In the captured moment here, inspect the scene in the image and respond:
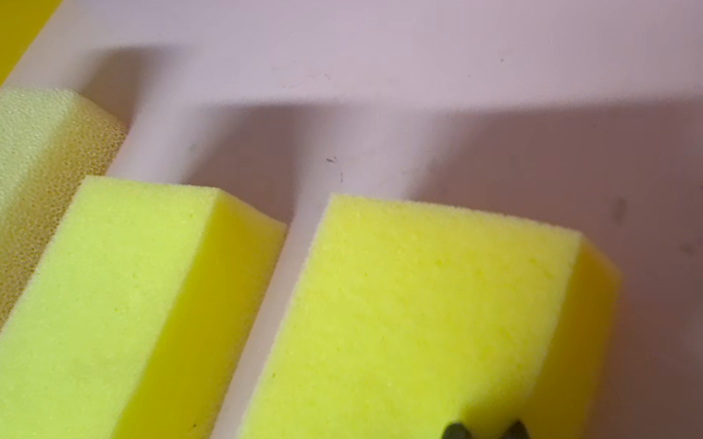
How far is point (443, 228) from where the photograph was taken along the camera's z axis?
0.116 m

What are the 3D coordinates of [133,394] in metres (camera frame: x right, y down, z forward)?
(-0.051, 0.040, 0.151)

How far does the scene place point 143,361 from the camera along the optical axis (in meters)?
0.153

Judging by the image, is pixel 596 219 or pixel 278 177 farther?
pixel 278 177

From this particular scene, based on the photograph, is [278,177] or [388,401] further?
[278,177]

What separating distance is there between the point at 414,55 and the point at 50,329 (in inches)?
5.29

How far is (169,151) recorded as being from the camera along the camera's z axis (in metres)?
0.241

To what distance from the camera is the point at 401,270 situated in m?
0.119

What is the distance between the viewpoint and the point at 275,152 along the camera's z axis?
204mm

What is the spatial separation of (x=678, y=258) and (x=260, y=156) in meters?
0.149

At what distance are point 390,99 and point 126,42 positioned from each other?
18.9 centimetres

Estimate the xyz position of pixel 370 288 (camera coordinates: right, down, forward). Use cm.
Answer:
(0.5, 1.4, 12.2)

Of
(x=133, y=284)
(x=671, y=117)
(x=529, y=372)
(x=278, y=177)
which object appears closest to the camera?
(x=529, y=372)

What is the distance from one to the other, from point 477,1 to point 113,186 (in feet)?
0.442

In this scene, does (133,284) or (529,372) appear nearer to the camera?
(529,372)

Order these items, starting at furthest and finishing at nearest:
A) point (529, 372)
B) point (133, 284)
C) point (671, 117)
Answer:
1. point (133, 284)
2. point (671, 117)
3. point (529, 372)

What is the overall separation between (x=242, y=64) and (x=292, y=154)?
0.208 feet

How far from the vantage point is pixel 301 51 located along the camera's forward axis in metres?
0.220

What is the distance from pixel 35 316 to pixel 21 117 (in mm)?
115

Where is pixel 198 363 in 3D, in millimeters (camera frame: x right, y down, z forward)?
(-40, 37, 164)

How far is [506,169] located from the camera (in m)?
0.143

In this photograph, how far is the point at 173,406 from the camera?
16.0 centimetres

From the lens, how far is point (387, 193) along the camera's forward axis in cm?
16.6
